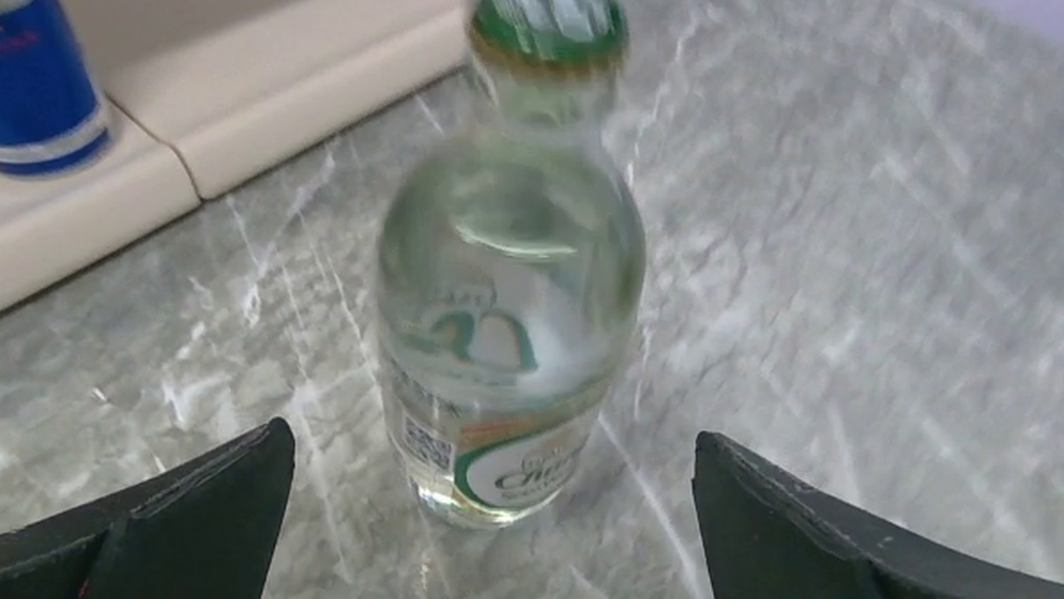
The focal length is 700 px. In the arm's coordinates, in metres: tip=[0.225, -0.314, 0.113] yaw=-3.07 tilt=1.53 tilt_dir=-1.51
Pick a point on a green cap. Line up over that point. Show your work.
Green cap: pixel (542, 18)
Going straight down, the gripper lands at: (460, 596)
Offset right in the picture ≈ 0.000 m
Offset up in the picture ≈ 0.036 m
Picture right, in the arm's axes = (cos(yaw), sin(yaw)) = (cos(-3.07), sin(-3.07)) = (-0.997, -0.072)
Picture up, in the arm's axes = (-sin(yaw), cos(yaw)) = (0.072, -0.997)
Move = offset right × picture right + offset up × picture up = 0.000 × (-0.997, -0.072) + 0.036 × (0.072, -0.997) = (0.003, -0.036) m
Goal = tip + move = (0.225, -0.314) + (0.003, -0.036) = (0.228, -0.350) m
Distance to move = √(0.003² + (-0.036)²) = 0.036 m
Lined up before moving (within 0.02 m)? 0.036 ≥ 0.02, so no
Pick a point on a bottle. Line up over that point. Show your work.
Bottle: pixel (510, 245)
Going straight down, the gripper lands at: (460, 596)
Offset right in the picture ≈ 0.000 m
Offset up in the picture ≈ 0.025 m
Picture right, in the arm's axes = (cos(yaw), sin(yaw)) = (cos(-3.07), sin(-3.07)) = (-0.997, -0.072)
Picture up, in the arm's axes = (-sin(yaw), cos(yaw)) = (0.072, -0.997)
Move = offset right × picture right + offset up × picture up = 0.000 × (-0.997, -0.072) + 0.025 × (0.072, -0.997) = (0.002, -0.025) m
Goal = tip + move = (0.225, -0.314) + (0.002, -0.025) = (0.227, -0.339) m
Distance to move = √(0.002² + (-0.025)²) = 0.025 m
Lined up before moving (within 0.02 m)? 0.025 ≥ 0.02, so no
